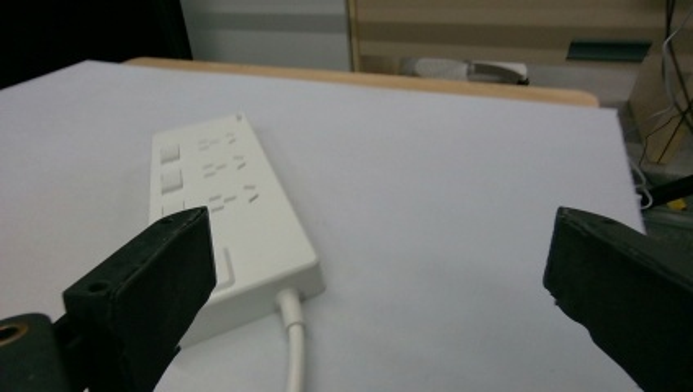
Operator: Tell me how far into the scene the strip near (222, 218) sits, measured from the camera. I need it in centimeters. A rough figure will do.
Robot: 22 cm.
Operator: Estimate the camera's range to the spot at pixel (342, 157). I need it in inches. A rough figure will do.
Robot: 12 in.
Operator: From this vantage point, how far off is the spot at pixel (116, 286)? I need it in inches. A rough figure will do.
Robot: 2 in.
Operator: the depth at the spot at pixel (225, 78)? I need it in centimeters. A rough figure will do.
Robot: 51 cm.
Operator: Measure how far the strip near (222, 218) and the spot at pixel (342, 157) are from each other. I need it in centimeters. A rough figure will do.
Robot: 13 cm.
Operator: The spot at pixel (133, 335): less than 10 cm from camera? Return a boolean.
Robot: True
